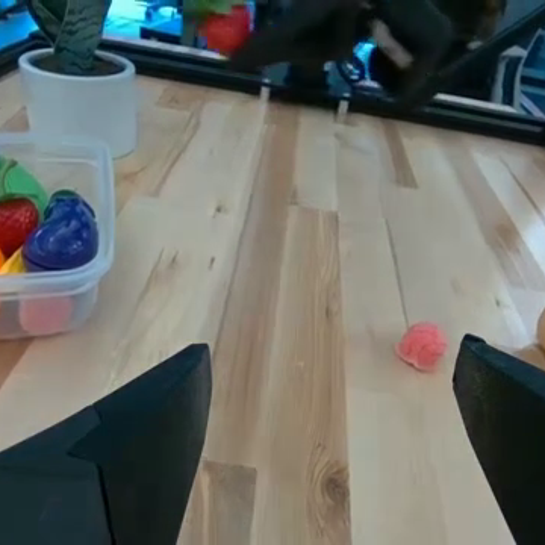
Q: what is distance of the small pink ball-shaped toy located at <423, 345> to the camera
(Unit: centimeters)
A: 29.5 cm
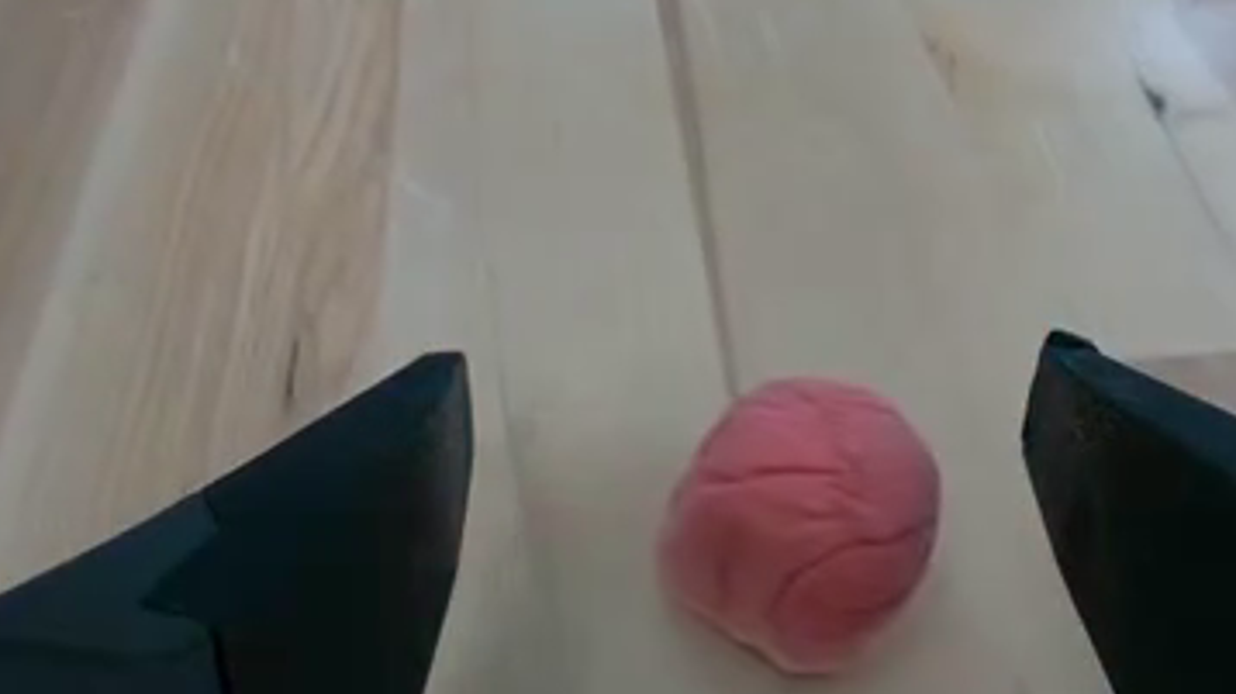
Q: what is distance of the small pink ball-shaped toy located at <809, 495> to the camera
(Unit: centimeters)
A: 10.8 cm
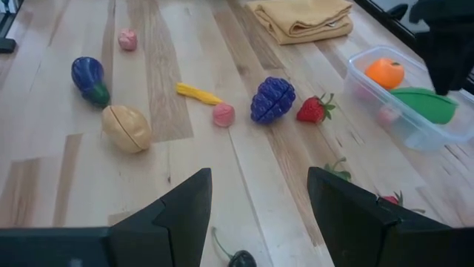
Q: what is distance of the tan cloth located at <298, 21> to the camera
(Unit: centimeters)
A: 42.5 cm
